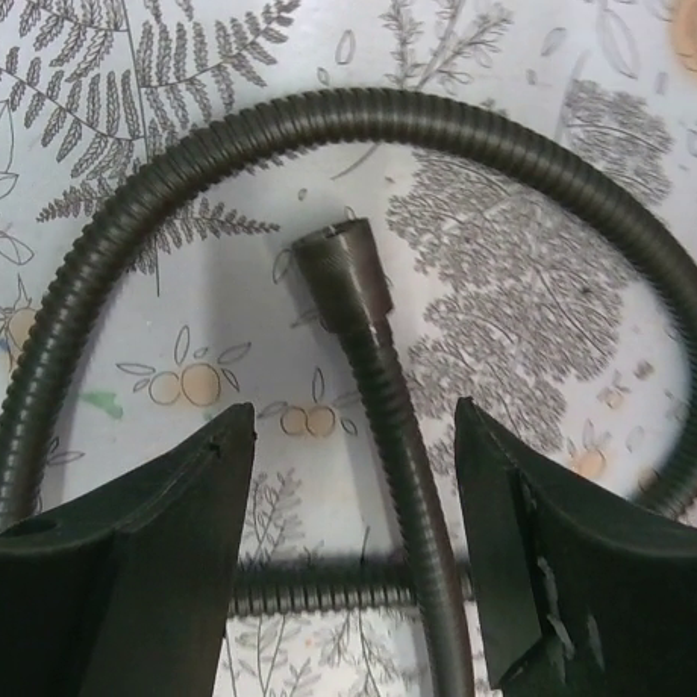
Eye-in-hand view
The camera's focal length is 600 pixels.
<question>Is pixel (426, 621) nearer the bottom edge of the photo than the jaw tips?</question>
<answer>Yes.</answer>
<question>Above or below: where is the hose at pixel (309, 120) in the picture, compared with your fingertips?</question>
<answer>In the picture, the hose at pixel (309, 120) is above the fingertips.</answer>
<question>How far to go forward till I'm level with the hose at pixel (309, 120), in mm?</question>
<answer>Roughly 56 mm ahead of the tips.</answer>
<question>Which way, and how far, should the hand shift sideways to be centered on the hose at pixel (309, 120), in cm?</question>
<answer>Something like 1.1 cm to the left.</answer>
